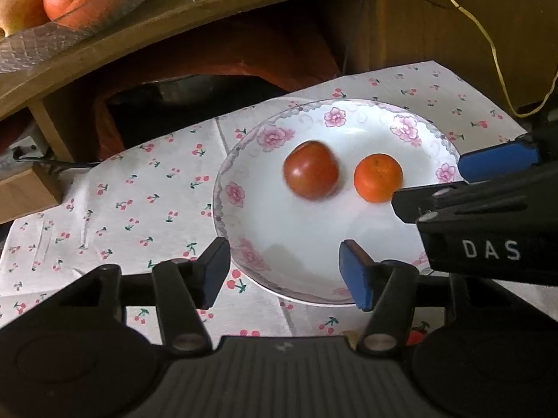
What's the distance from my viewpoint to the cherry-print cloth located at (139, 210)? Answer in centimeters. Approximately 27.3 cm.
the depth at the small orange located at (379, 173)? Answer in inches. Approximately 8.5 in.
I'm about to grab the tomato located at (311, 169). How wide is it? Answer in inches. Approximately 1.5 in.
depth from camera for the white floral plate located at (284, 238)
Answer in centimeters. Approximately 22.4 cm.
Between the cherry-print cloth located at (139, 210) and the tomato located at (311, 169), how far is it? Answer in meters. Approximately 0.162 m.
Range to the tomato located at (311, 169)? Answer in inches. Approximately 8.9 in.
